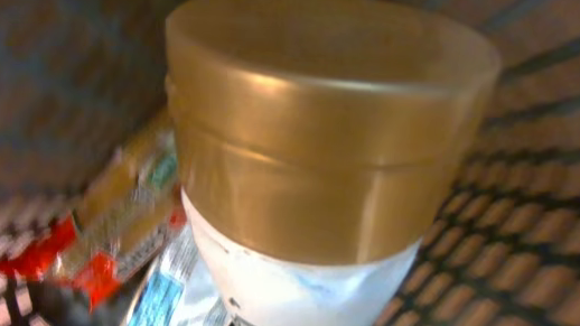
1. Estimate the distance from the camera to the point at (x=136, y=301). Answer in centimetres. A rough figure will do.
30
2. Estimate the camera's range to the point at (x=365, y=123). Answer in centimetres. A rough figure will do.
5
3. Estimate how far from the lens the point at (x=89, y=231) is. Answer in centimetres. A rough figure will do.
26
